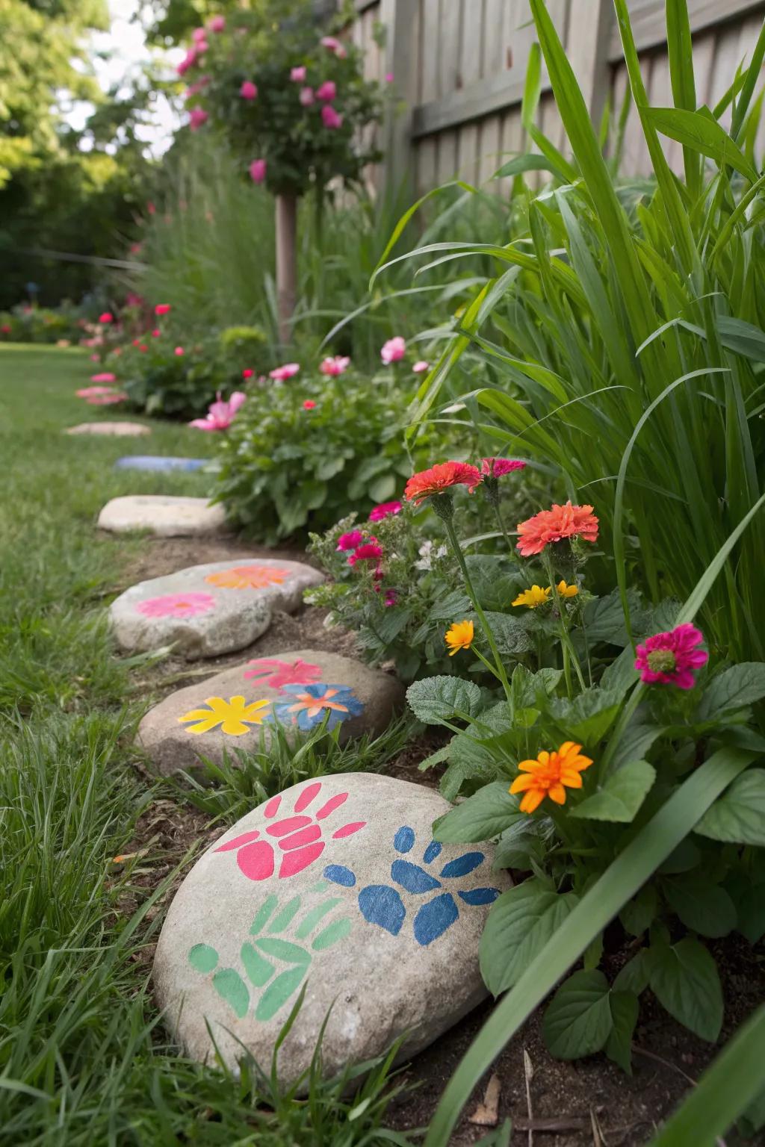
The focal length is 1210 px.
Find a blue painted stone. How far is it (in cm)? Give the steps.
Position in the image: (158, 462)
Endpoints: (115, 462), (207, 464)
Size in pixels = √((207 − 115)² + (464 − 462)²) = 92 px
Real size ≈ 27.8 cm
Depth = focal length × real size / size in pixels = 1210 × 27.8 / 92 = 365.6 cm
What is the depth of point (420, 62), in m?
4.432
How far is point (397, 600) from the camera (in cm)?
176.1
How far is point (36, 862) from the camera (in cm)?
135.8
